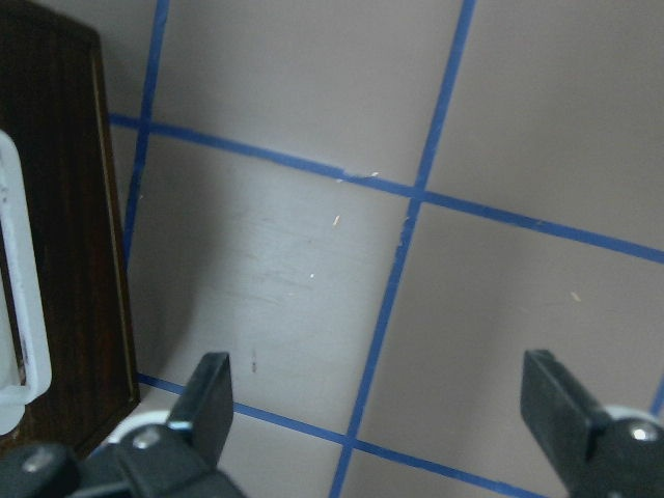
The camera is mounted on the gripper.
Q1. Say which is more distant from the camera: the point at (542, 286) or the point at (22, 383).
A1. The point at (542, 286)

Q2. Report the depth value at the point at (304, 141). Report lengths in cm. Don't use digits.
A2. Forty centimetres

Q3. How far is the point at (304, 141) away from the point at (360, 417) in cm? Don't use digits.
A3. Twenty-five centimetres

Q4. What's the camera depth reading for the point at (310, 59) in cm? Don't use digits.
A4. Thirty-nine centimetres

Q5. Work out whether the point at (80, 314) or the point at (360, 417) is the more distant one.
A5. The point at (360, 417)

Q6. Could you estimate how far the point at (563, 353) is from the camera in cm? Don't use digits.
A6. Forty-one centimetres

